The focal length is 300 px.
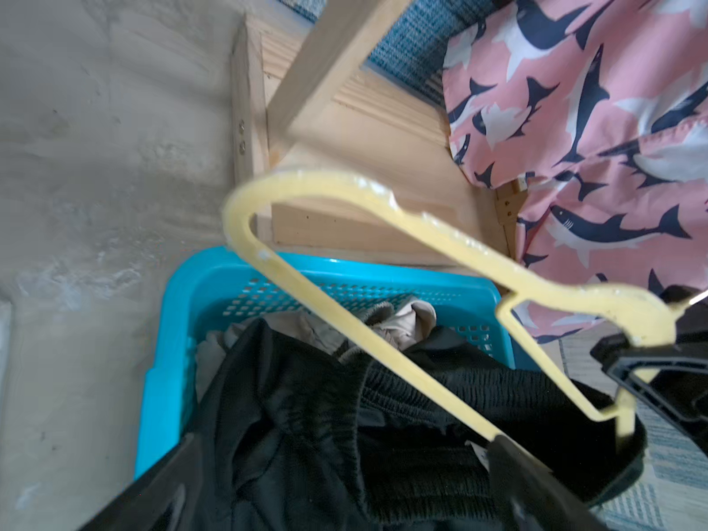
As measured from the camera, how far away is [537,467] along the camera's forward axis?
0.081 metres

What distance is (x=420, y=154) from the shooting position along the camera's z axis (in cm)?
44.8

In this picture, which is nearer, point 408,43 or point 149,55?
point 149,55

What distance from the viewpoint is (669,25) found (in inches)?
12.63

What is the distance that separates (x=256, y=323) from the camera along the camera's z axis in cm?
20.3

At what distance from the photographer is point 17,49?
0.670 ft

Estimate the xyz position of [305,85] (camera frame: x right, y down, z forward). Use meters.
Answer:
(-0.033, -0.116, 0.200)

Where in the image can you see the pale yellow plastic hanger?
[450, 235]

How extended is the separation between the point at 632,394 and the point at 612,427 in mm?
45

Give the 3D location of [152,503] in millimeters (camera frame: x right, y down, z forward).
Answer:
(-45, 50, 67)

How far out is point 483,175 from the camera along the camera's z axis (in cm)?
48.8

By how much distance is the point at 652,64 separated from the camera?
1.098 feet

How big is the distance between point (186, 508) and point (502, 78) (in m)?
0.511

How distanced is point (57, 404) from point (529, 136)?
549 millimetres

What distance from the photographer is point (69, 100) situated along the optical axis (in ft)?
0.713

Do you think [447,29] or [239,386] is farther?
[447,29]

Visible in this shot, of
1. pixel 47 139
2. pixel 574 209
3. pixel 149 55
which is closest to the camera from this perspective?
pixel 47 139

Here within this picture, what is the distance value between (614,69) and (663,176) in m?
0.129
